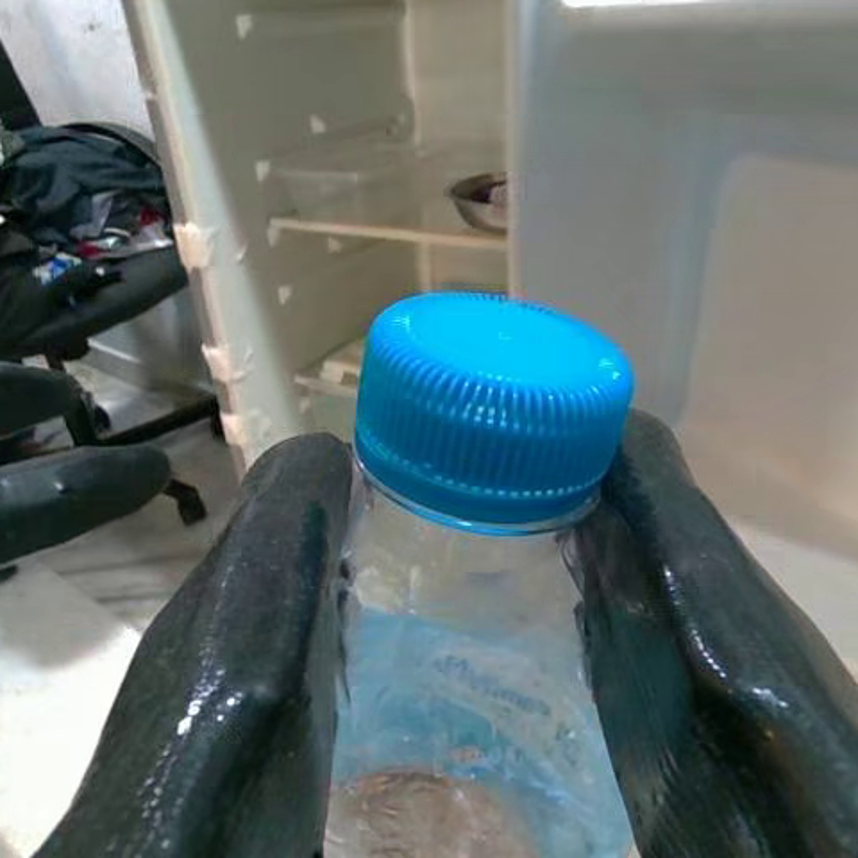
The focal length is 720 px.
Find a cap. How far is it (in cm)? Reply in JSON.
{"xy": [494, 408], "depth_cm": 6.7}
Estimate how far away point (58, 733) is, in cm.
98.7
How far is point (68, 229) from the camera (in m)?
1.162
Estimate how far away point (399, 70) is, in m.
0.845
